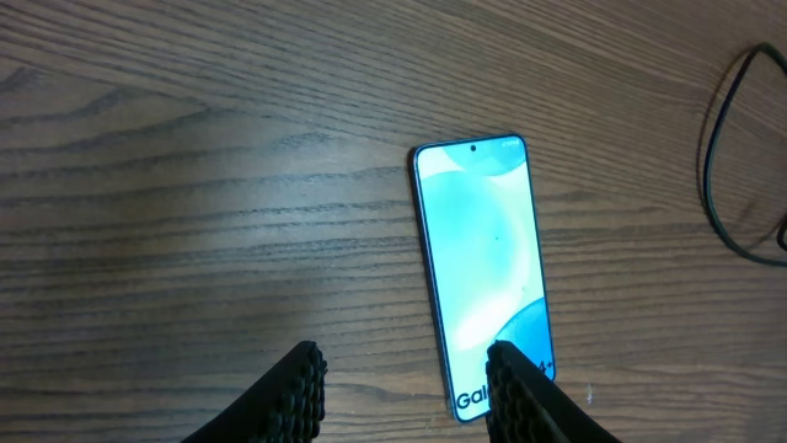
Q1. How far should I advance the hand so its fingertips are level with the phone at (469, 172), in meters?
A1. 0.143 m

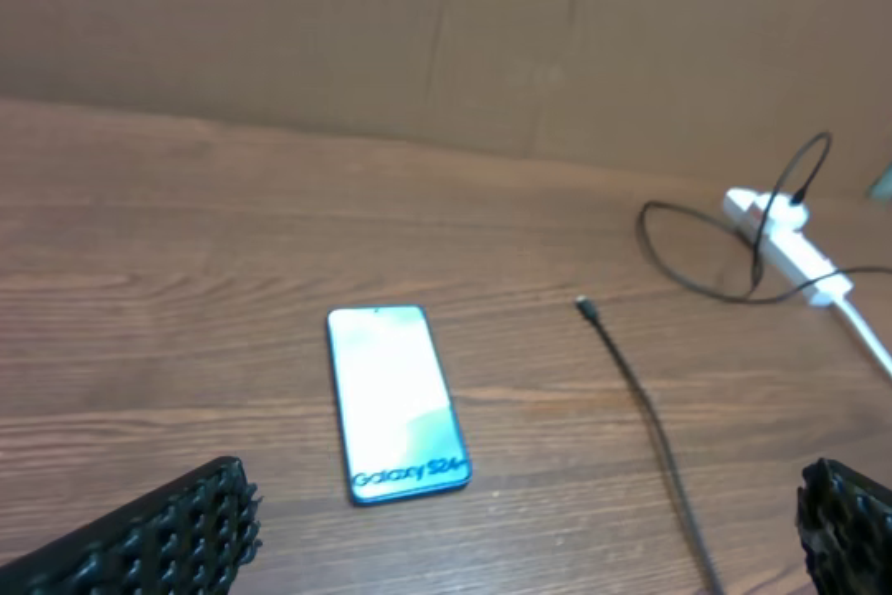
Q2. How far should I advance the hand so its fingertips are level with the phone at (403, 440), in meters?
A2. 0.202 m

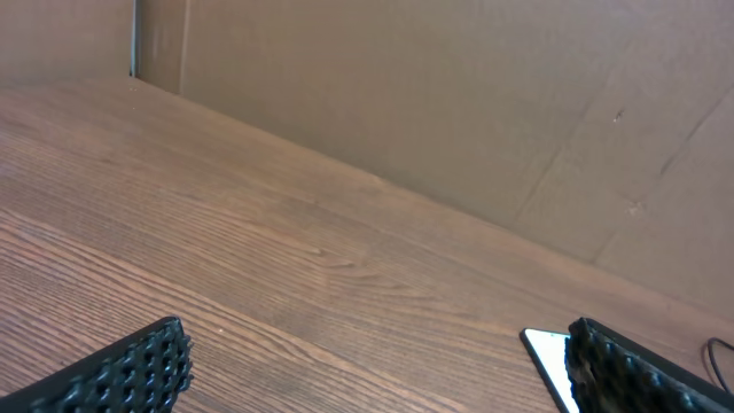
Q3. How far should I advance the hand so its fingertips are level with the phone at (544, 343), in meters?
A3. 0.212 m

